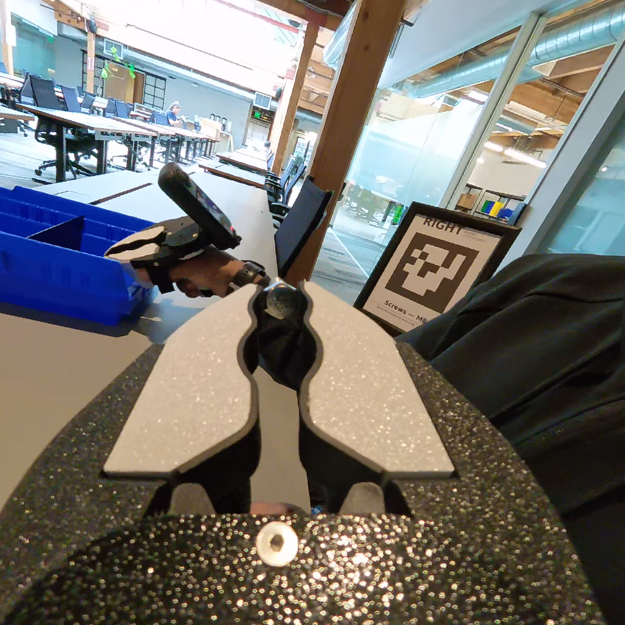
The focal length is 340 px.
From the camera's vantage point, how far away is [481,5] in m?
3.177

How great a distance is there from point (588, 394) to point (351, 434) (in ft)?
0.892

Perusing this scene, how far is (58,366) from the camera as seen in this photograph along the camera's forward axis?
344 mm

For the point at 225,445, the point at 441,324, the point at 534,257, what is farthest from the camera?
the point at 441,324

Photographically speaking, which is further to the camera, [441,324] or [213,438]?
[441,324]

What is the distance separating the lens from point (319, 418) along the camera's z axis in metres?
0.074

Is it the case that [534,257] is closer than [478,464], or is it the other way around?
[478,464]

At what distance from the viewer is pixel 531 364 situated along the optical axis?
0.998 ft

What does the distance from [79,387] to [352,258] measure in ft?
15.775

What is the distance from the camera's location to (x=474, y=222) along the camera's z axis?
76.6 cm

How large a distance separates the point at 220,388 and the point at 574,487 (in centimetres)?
25.3

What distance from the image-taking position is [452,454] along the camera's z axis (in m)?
0.070

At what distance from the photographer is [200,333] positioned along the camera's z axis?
97 mm

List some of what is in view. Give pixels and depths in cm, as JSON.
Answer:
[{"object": "bolt", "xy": [281, 302], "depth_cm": 13.3}, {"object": "blue bin", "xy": [11, 263], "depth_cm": 37.4}, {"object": "framed sign", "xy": [434, 268], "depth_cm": 78.9}]

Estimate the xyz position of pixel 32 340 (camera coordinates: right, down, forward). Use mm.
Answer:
(-332, 34, 363)

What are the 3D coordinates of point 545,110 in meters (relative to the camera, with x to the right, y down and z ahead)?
(2.396, -2.106, 3.817)

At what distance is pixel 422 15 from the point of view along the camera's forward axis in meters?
4.484
